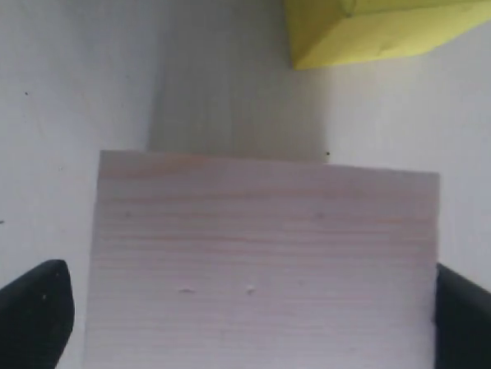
Seen from the wrist camera, if a straight sideways move brings the gripper against the bright yellow cube at (379, 25), which side of the bright yellow cube at (379, 25), right or left, stays untouched?
a: right
b: left
=> a: right
In a top-to-bottom list of what's in the photo, would the large pale wooden cube at (264, 240) be placed ahead of the bright yellow cube at (379, 25)?
a: no
b: yes
=> a: no
Imagine showing someone this image flipped left-to-right; which object would they see farther right, the bright yellow cube at (379, 25) or the large pale wooden cube at (264, 240)?
a: the bright yellow cube
b: the large pale wooden cube
=> b: the large pale wooden cube
Ranking the objects by how close they appear to the image's bottom edge, closest first, does the large pale wooden cube at (264, 240) rank above the bright yellow cube at (379, 25)?
a: yes
b: no
=> a: yes
